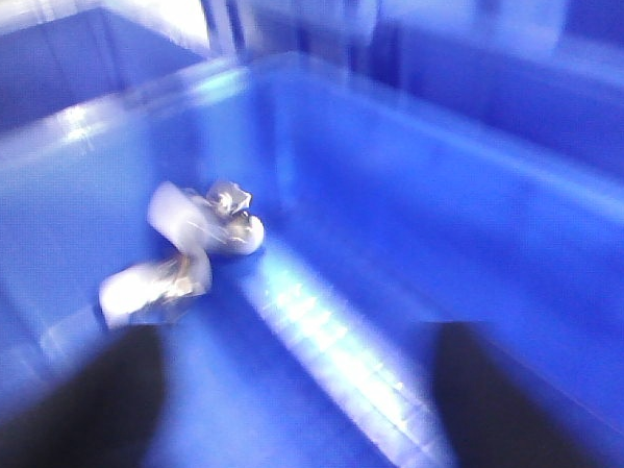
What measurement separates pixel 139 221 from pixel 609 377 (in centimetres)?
36.8

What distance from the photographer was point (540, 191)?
0.998ft

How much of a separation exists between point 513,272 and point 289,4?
1.345 feet

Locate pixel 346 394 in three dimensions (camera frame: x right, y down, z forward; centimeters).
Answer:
(2.5, 11.6, 38.2)

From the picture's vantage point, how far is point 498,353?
0.325ft

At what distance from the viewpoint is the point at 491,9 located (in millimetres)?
638

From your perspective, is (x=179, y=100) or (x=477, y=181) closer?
(x=477, y=181)

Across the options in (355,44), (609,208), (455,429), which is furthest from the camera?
(355,44)

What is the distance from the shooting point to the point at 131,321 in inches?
16.32

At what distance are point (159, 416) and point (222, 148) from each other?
1.261 ft

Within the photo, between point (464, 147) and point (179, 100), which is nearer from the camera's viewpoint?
point (464, 147)

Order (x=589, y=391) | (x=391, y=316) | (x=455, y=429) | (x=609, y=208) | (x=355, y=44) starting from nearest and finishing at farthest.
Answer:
1. (x=455, y=429)
2. (x=609, y=208)
3. (x=589, y=391)
4. (x=391, y=316)
5. (x=355, y=44)

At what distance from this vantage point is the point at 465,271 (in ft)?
1.26

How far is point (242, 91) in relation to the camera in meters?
0.46

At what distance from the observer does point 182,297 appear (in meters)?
0.43

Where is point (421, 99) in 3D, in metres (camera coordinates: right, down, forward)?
(0.110, -0.136, 0.520)

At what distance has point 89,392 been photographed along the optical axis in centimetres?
8.7

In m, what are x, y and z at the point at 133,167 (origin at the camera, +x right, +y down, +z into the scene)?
(-0.150, -0.056, 0.426)

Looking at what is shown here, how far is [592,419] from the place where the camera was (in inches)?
13.63

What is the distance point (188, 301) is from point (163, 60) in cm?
36.3

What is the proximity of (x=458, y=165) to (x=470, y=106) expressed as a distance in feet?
0.52

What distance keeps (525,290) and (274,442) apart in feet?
0.65
